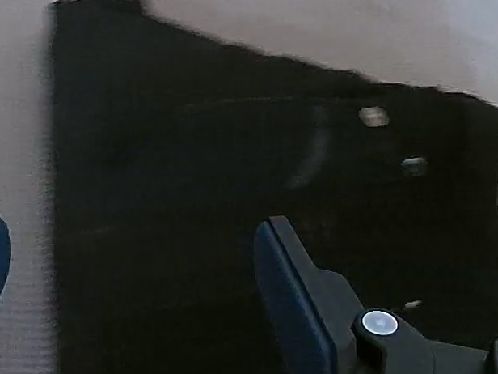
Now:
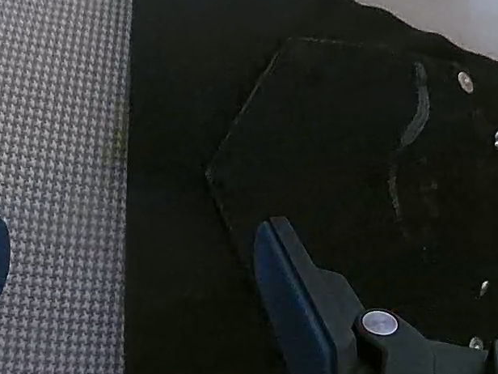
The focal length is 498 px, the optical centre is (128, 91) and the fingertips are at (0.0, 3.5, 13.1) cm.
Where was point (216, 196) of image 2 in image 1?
[143, 238]
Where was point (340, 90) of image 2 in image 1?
[244, 142]
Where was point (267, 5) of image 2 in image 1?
[174, 69]
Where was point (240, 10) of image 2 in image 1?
[147, 79]
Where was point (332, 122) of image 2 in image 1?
[237, 173]
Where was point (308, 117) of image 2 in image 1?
[212, 171]
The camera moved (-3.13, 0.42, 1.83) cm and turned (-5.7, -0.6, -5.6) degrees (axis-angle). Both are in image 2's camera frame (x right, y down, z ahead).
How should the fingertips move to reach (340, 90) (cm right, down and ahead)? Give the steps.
In image 1: (244, 142)
Lens distortion: too large to triangulate
Estimated depth: about 17.9 cm
Right of the camera: about 8.2 cm
Down from the camera: about 0.0 cm
Offset = (right, down, depth) - fingertips = (8.2, 0.0, 17.9) - (0.0, 3.5, 13.1) = (8.2, -3.5, 4.8) cm
If I closed now, would that point be between the fingertips? no
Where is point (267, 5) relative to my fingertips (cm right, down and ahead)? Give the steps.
In image 1: (174, 69)
Lens distortion: small
With the camera's turn undone = (174, 69) rotated by (5.7, 0.6, 5.6) degrees = (184, 24)
Shift in x = 184 - 267 = -83 px
Pixels from centre = 184 - 128 = 56 px
Depth = (focal length * move right - pixels from centre * move ahead) / shift = (498 * (-3.13) - 56 * 1.83) / (-83) = (-1558.74 - 102.48) / (-83) = -1661.22 / (-83) = 20.0 cm
Right of the camera: about 5.8 cm
Down from the camera: about -3.6 cm
Offset = (right, down, depth) - fingertips = (5.8, -3.6, 20.0) - (0.0, 3.5, 13.1) = (5.8, -7.1, 6.9) cm
If I closed now, would that point be between the fingertips? no
